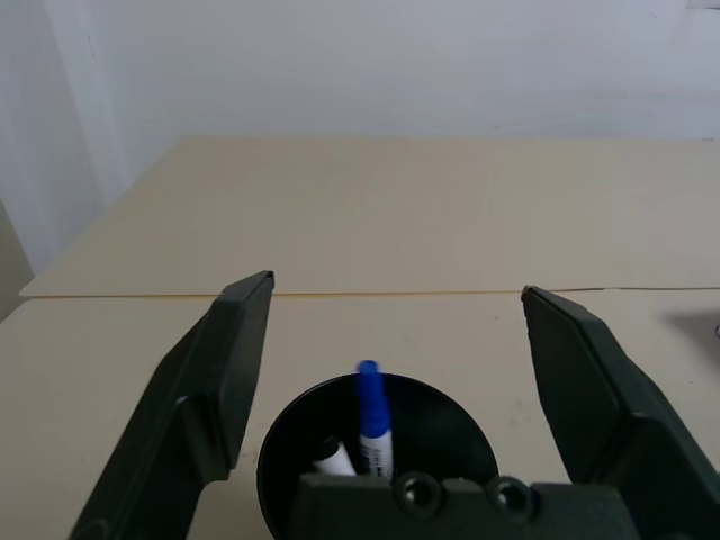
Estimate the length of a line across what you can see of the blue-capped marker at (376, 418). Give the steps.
Actual size: about 1.2 cm
Edge pixels: (361, 420), (390, 418)
Size in the image = sqrt((390 - 361)^2 + (420 - 418)^2) = 29 px
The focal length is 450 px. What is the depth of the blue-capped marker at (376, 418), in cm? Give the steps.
Distance from the camera = focal length * actual size / size in the image = 450 * 1.2 / 29 = 18.6 cm
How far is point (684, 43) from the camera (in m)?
0.747
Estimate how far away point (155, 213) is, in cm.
53.8
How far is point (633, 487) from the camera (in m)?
0.080
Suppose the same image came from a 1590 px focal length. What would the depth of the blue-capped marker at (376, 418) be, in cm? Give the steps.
Distance from the camera = focal length * actual size / size in the image = 1590 * 1.2 / 29 = 65.8 cm
